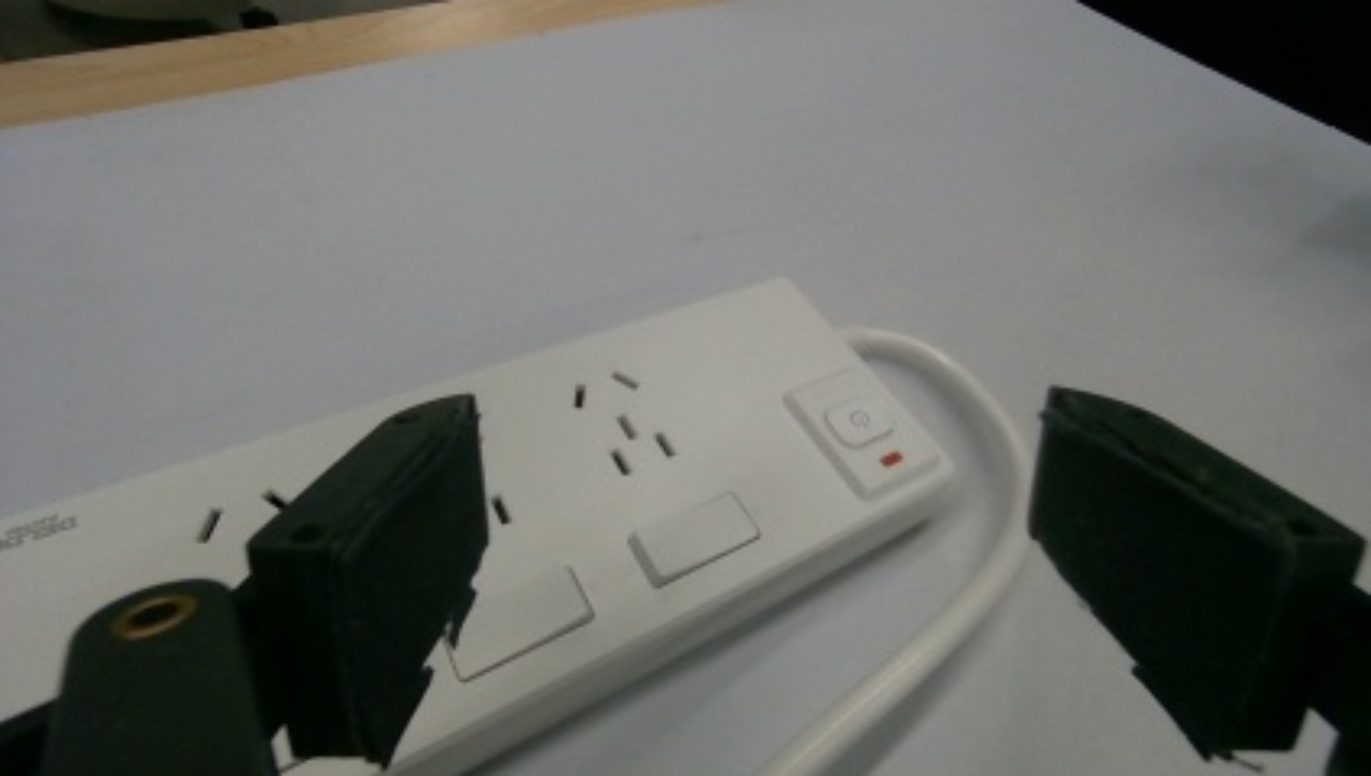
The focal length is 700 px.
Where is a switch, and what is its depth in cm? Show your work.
Location: (693, 538)
Opposite edges: (683, 516), (706, 563)
Apparent size = √((706 − 683)² + (563 − 516)²) = 52 px
Real size ≈ 1.2 cm
Distance = focal length × real size / apparent size = 700 × 1.2 / 52 = 16.2 cm
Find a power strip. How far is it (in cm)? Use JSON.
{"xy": [712, 460], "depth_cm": 18.1}
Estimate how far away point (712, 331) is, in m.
0.211
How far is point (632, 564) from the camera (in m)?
0.160
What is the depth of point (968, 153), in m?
0.351
